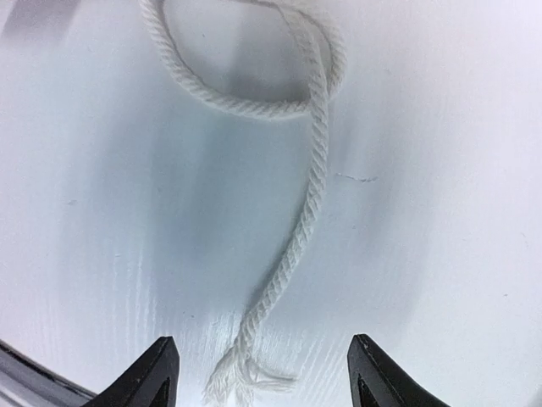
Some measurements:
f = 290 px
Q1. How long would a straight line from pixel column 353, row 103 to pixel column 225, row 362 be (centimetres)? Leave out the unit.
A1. 13.0

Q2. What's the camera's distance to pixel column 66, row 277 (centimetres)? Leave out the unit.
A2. 12.2

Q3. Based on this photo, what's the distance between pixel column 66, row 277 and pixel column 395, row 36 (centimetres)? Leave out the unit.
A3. 19.7

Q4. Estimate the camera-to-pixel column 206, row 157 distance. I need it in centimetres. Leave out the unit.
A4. 11.5

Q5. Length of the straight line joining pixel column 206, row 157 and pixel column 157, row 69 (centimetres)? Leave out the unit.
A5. 4.6

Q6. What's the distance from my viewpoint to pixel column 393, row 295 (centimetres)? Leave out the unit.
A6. 11.9

